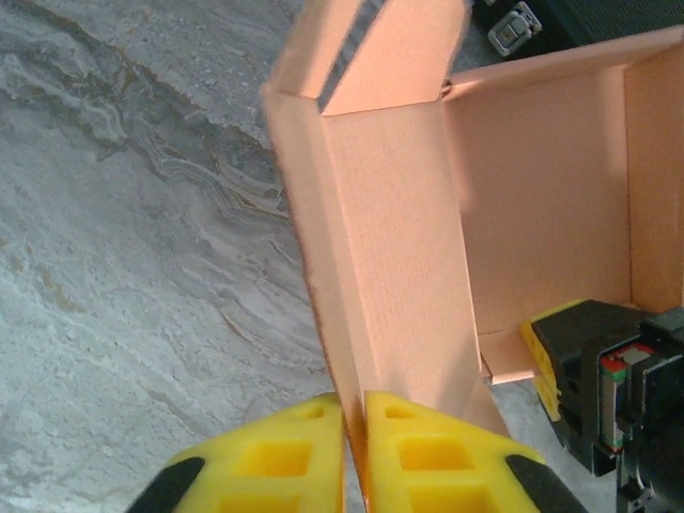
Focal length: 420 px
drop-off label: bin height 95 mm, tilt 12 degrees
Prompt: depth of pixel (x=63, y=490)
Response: approx. 22.1 centimetres

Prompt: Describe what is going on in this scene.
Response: A yellow two-fingered gripper is closed around the edge of an open cardboard box's flap. The box rests on a grey, marble-patterned surface, and a second black and yellow device is at the right. Part of a dark case with a metal latch shows at the top.

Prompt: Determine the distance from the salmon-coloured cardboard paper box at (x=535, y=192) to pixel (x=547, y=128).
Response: approx. 3.4 centimetres

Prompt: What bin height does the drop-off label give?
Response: The label gives a bin height of 95 mm.

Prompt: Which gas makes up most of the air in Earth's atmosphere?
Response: Nitrogen makes up most of the air in Earth's atmosphere.

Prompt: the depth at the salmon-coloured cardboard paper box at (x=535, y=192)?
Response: approx. 23.2 centimetres

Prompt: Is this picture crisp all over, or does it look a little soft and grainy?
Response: A little soft and grainy

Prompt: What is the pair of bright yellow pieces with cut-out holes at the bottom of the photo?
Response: Gripper fingers

